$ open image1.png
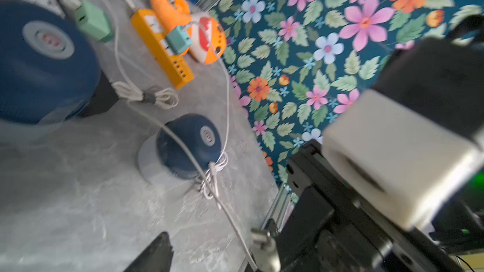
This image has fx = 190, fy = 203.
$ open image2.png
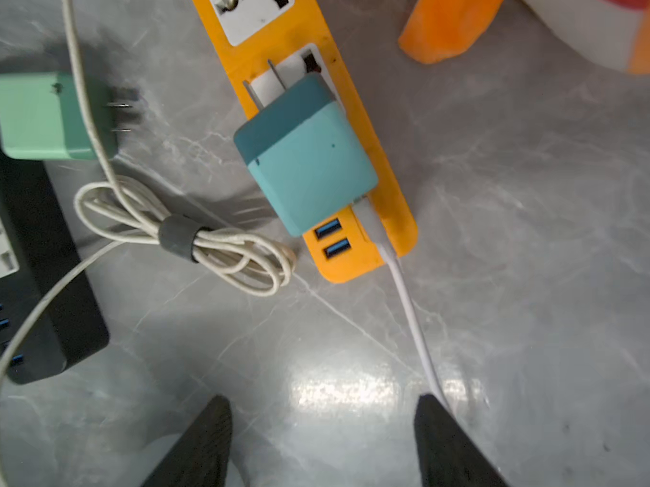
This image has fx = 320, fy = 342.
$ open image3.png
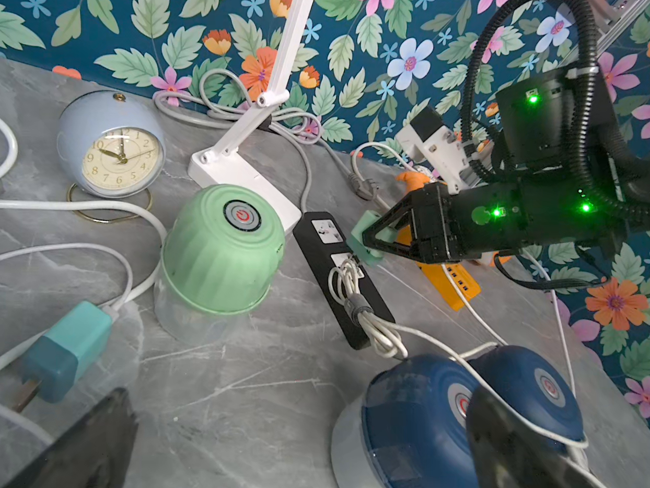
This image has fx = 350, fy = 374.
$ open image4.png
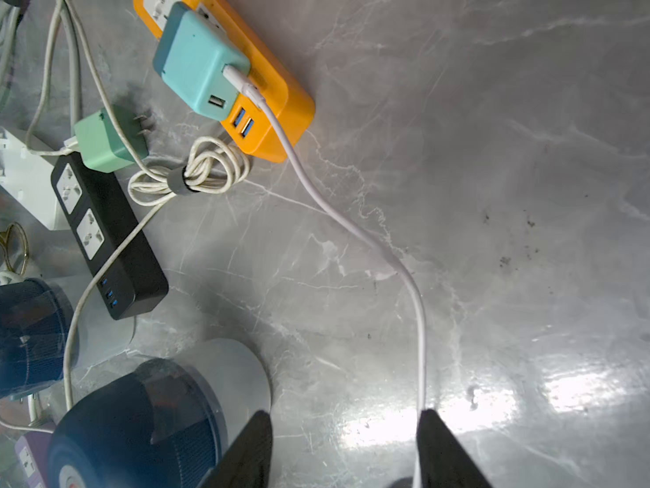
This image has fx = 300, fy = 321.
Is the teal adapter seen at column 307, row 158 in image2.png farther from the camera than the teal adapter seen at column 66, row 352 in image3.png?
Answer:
No
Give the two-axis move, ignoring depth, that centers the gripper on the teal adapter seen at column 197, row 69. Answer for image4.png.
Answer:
Left: 79 mm, then up: 102 mm
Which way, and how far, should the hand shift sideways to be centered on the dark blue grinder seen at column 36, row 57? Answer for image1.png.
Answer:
Left: 159 mm
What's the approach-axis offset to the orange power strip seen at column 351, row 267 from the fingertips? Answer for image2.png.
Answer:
Roughly 64 mm
